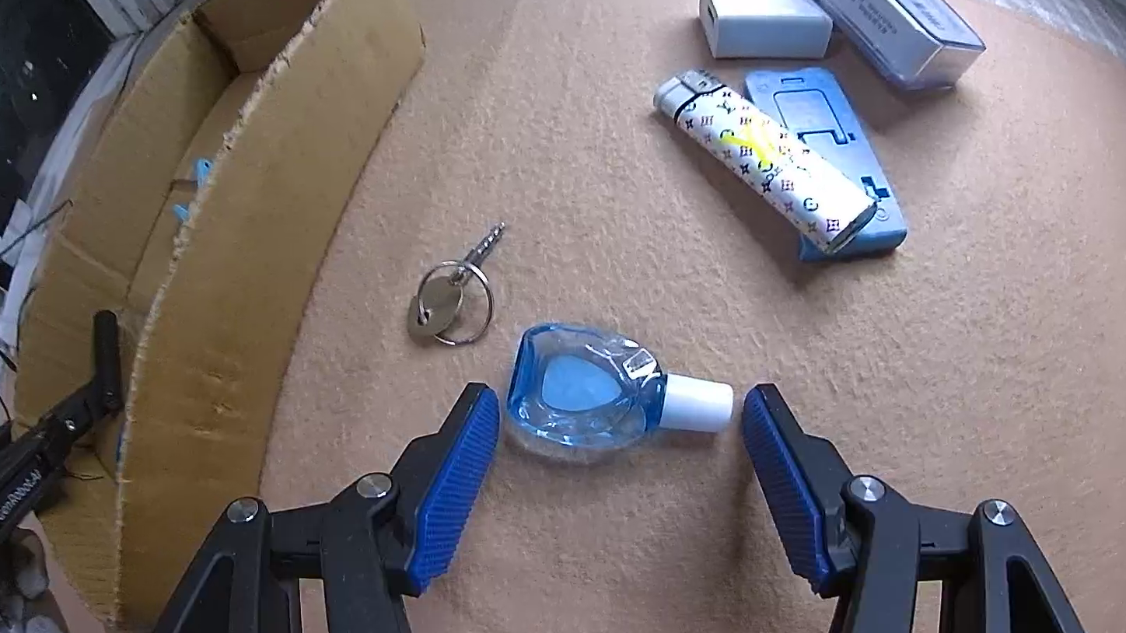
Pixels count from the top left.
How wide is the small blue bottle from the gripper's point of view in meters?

Around 0.028 meters across.

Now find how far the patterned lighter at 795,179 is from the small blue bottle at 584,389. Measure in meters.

About 0.081 meters, straight-line.

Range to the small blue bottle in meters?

Approximately 0.116 meters.

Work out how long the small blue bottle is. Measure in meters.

I make the small blue bottle about 0.055 meters.

